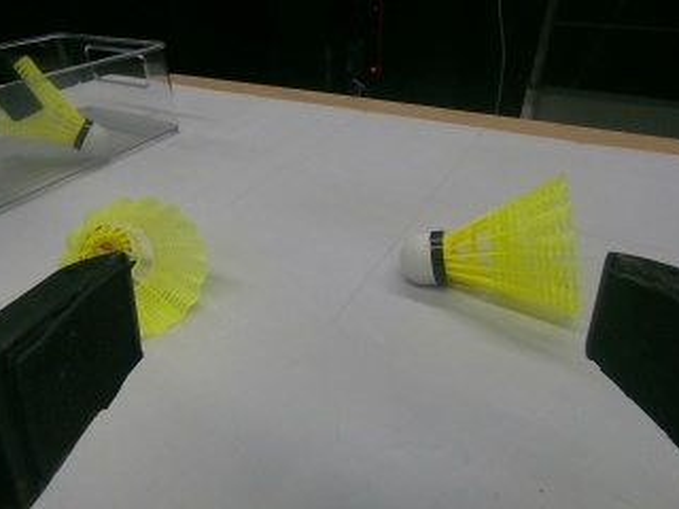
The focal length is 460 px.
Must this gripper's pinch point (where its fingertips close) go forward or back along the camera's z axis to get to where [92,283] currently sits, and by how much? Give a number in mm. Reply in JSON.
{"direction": "back", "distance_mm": 42}

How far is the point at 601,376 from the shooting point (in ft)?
0.628

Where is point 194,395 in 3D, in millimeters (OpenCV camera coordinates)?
(-59, 57, 185)

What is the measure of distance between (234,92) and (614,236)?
1.389ft

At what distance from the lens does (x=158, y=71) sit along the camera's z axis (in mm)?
390

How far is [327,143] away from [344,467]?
0.295 m

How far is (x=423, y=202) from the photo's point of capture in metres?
0.311

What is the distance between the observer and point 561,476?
0.157 meters

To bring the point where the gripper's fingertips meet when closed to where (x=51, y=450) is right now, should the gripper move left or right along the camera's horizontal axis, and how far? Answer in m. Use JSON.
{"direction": "left", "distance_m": 0.044}

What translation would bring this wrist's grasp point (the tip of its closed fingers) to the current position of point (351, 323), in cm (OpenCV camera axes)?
(0.0, 2.6, 10.6)

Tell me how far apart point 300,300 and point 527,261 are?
0.107m

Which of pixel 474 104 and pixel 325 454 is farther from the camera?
pixel 474 104

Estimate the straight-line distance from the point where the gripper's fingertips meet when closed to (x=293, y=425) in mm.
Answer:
87

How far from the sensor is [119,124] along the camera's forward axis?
376 millimetres

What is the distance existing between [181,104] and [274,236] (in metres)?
0.296

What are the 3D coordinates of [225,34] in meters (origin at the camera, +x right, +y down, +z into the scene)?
(-0.331, -0.639, 1.325)

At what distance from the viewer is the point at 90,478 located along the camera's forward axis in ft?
0.512

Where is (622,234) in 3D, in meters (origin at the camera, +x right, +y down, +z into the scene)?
(0.168, -0.012, 0.278)

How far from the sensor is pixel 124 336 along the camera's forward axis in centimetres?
7.9

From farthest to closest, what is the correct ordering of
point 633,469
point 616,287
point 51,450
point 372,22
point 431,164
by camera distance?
point 372,22 → point 431,164 → point 633,469 → point 616,287 → point 51,450

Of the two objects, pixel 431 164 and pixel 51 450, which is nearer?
pixel 51 450

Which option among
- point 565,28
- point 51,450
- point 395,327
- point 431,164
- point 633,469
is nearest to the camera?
point 51,450

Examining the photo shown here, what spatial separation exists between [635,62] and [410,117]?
1.180m

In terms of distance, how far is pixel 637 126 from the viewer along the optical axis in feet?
4.407

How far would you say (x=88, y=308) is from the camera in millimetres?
69

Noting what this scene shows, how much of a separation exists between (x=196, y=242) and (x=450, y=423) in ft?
0.460

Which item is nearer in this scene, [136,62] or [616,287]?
[616,287]
